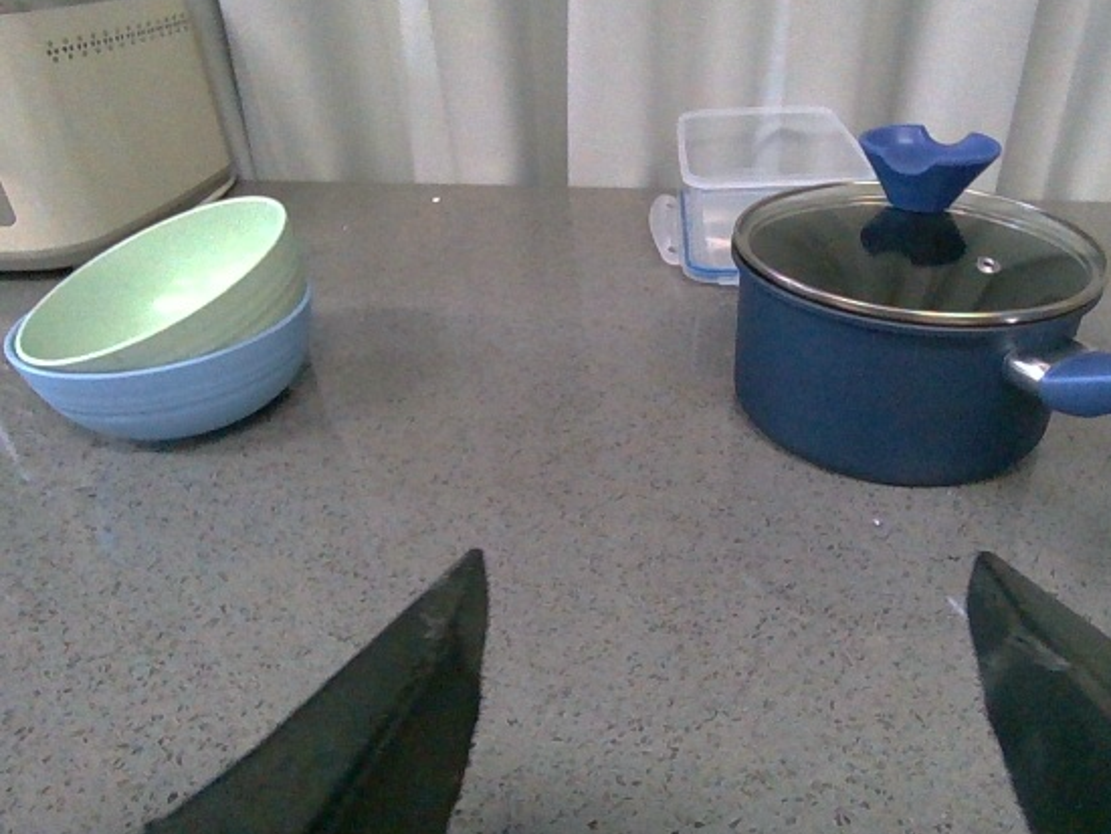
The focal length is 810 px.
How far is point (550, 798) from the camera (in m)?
0.238
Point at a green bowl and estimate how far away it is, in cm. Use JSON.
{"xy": [146, 281], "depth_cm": 43.8}
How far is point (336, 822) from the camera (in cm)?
6.1
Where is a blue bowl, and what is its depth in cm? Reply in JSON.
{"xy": [194, 396], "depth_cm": 36.3}
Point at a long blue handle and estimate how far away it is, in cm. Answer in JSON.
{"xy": [1093, 382], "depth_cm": 29.2}
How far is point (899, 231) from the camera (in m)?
0.374
